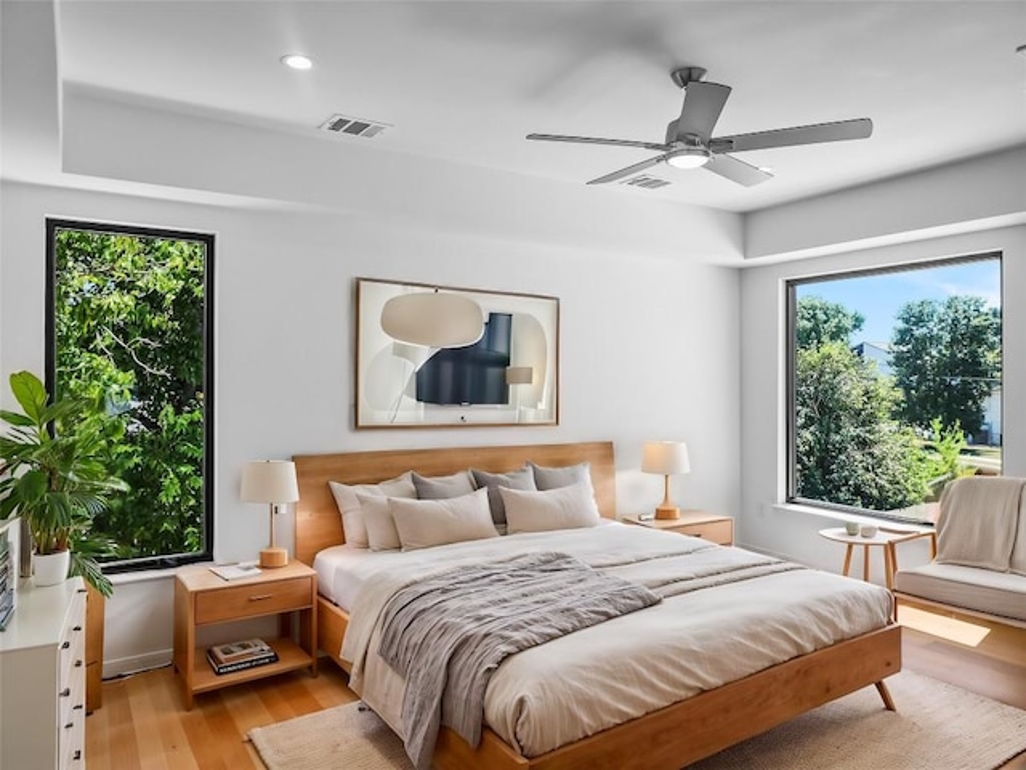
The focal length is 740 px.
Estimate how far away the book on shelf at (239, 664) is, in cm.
352.1
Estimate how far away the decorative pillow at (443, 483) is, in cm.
424.6
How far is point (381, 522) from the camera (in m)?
3.914
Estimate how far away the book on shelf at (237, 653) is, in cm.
362.1
